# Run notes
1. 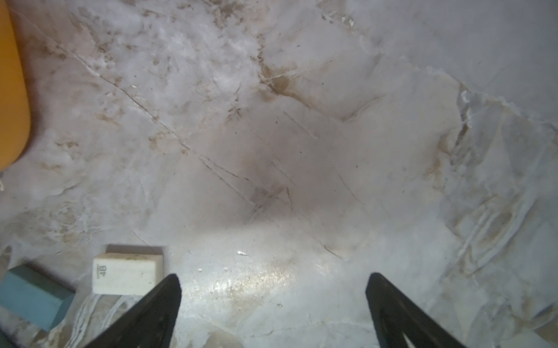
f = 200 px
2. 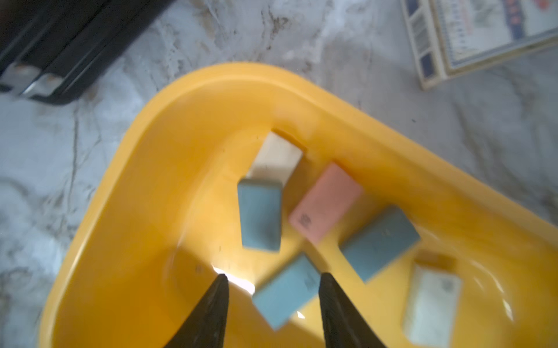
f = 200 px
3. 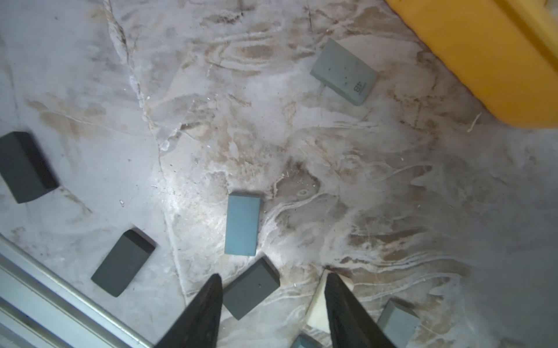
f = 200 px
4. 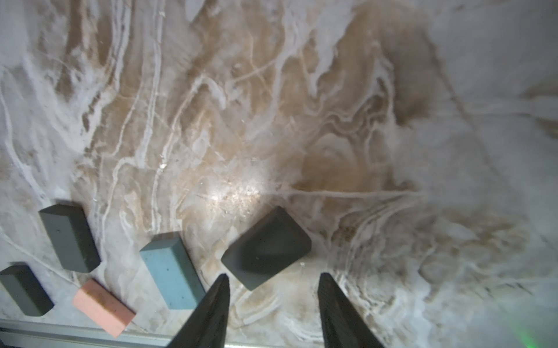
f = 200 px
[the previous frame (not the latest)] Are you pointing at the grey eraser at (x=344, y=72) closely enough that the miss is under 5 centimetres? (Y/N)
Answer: N.
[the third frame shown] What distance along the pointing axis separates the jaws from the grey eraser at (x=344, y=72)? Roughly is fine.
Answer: Approx. 10 centimetres.
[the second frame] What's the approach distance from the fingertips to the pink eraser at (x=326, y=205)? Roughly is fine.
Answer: Approx. 3 centimetres.
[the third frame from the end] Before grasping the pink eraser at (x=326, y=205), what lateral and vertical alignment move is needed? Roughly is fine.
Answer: Right by 3 centimetres / up by 2 centimetres.
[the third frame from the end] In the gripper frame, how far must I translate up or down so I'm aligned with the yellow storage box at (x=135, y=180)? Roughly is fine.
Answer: Up by 5 centimetres.
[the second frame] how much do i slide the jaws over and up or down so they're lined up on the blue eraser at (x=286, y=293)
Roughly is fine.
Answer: Right by 1 centimetre / down by 3 centimetres.
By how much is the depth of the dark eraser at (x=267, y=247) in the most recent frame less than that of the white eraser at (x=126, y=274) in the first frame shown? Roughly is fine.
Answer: 4 centimetres.
